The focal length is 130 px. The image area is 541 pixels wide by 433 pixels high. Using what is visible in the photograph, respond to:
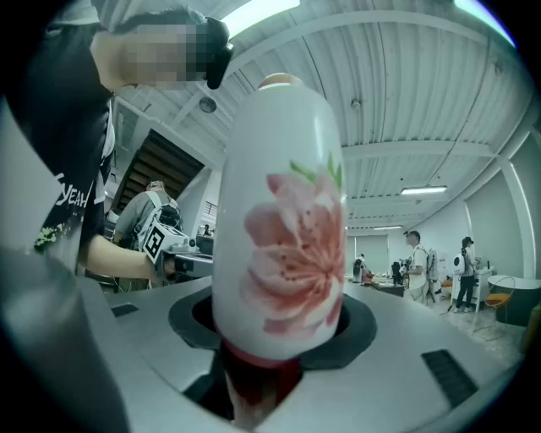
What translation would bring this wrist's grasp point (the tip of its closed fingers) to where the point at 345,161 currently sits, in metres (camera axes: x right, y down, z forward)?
(1.406, -1.059, 2.013)

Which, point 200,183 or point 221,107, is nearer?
point 221,107

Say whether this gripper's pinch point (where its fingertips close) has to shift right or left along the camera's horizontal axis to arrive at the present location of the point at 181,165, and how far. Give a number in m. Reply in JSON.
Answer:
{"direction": "left", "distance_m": 1.985}

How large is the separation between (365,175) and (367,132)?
1150 mm

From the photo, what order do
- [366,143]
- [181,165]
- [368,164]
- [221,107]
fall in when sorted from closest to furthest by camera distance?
1. [221,107]
2. [366,143]
3. [368,164]
4. [181,165]

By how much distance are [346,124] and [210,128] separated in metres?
2.130

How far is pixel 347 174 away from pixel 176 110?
3429mm

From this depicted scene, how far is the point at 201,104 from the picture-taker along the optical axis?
1086 mm

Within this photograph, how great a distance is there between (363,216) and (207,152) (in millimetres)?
5511

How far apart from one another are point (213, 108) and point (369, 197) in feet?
13.282

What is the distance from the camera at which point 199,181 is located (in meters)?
2.728

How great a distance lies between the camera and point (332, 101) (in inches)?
46.78

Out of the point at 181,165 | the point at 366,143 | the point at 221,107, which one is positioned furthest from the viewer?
the point at 181,165

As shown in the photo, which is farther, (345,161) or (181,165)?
(181,165)

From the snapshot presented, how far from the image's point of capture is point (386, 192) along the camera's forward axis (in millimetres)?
2702

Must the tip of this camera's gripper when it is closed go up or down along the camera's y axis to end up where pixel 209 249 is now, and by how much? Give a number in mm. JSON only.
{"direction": "down", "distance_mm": 688}

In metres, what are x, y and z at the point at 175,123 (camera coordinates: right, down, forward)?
(-1.511, -1.425, 1.477)

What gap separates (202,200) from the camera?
95.05 inches

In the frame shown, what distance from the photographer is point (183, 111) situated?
1302 mm

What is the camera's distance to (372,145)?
5.186ft

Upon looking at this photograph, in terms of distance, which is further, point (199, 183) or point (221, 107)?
point (199, 183)

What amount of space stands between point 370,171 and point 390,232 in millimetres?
4810

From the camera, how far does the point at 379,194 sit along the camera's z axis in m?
2.890

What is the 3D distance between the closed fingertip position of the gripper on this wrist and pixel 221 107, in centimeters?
214.4

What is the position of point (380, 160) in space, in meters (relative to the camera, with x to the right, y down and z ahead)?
(2.030, -1.002, 1.835)

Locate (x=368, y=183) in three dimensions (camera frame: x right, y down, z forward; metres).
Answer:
(2.328, -0.723, 2.573)

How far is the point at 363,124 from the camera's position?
1.349 metres
